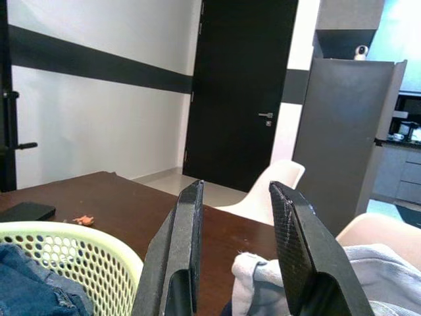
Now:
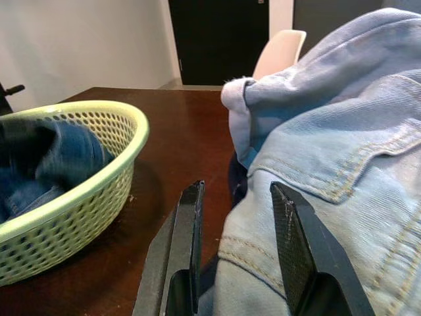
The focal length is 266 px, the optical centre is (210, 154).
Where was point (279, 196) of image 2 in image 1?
on the gripper
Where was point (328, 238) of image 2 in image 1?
on the gripper
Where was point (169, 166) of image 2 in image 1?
hidden
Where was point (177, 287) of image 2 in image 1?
on the gripper
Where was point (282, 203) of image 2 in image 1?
on the gripper
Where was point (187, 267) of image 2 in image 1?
on the gripper
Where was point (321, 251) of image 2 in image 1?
on the gripper
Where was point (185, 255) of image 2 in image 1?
on the gripper
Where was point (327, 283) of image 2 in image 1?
on the gripper
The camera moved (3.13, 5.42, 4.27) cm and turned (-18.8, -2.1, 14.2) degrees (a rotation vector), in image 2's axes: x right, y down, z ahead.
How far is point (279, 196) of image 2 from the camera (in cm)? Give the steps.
Match in image 1: it moves with the camera, so can't triangulate
Estimated depth: about 10.0 cm
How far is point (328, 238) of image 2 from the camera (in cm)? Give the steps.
Match in image 1: it moves with the camera, so can't triangulate
Estimated depth: about 7.6 cm
